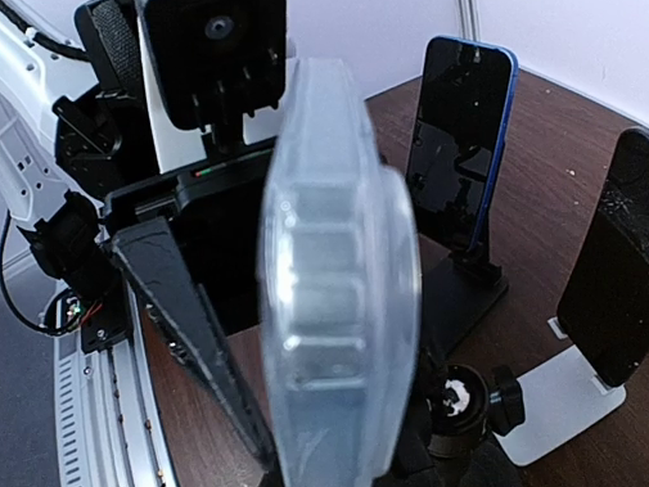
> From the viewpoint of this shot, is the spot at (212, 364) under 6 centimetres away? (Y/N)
N.
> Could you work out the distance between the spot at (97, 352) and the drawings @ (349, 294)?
This photo doesn't show any drawings.
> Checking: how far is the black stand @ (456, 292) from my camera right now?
38.9 centimetres.
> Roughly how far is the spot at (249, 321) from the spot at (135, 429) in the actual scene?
28.5 centimetres.
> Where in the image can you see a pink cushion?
No pink cushion in view, so I can't say.
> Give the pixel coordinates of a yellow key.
I don't see a yellow key.
